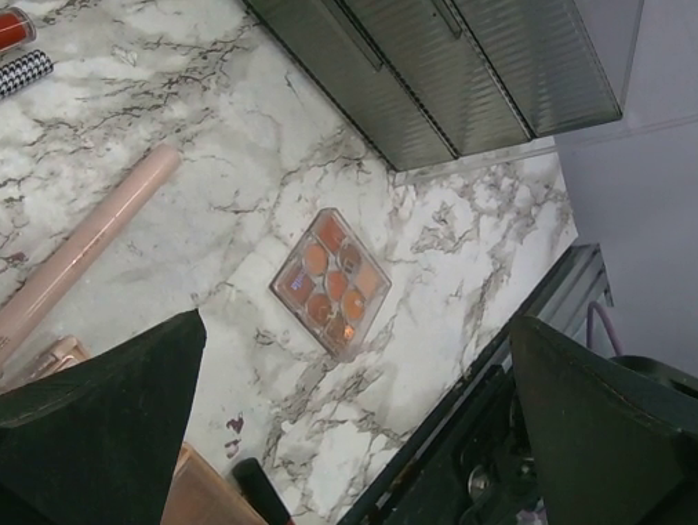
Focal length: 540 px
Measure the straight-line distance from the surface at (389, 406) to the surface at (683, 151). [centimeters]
46.3 cm
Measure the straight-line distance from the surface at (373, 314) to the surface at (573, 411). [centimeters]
24.6 cm
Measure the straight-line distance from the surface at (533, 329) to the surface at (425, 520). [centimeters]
30.6 cm
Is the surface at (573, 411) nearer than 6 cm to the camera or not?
no
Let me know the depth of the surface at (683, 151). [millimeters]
578 mm
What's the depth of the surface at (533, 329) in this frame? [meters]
0.127 m
